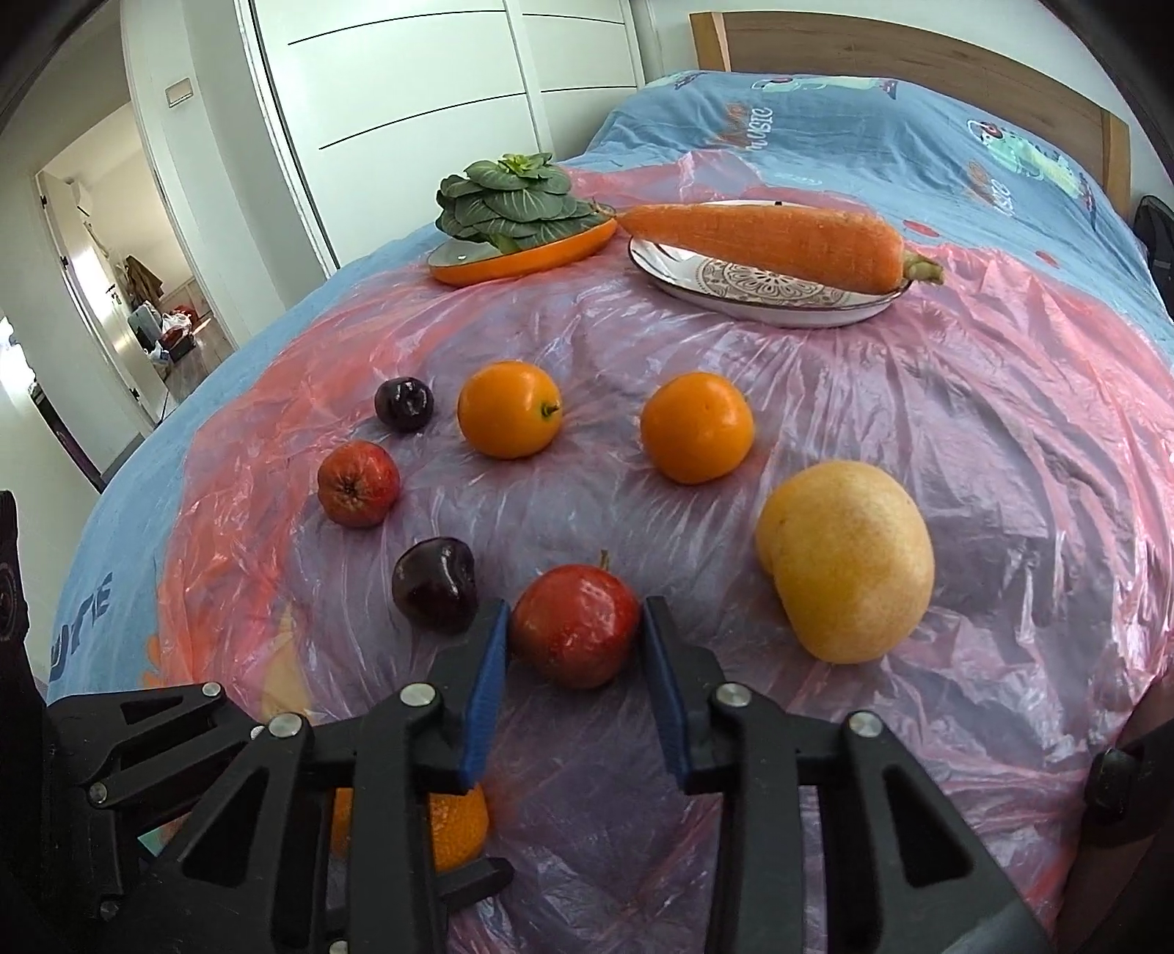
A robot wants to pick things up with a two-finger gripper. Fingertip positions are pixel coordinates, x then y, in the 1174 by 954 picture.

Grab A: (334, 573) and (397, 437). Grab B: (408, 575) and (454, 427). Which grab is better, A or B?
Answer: A

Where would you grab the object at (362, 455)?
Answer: [[316, 541], [420, 454]]

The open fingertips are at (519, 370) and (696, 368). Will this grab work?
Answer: No

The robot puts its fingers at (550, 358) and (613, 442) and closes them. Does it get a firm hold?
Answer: No

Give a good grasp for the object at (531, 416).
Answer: [[451, 409], [590, 418]]

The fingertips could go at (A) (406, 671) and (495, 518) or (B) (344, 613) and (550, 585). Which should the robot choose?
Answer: A

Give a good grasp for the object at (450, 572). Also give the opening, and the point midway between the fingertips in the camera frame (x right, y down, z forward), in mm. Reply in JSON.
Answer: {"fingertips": [[386, 584], [500, 585]], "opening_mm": 42, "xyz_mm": [-42, 29, 135]}

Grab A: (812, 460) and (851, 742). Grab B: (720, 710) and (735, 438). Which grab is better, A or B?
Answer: A

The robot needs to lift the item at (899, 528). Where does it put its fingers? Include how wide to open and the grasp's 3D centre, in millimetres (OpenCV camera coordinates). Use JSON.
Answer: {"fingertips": [[722, 513], [944, 638]], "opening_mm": 75, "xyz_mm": [69, 22, 103]}

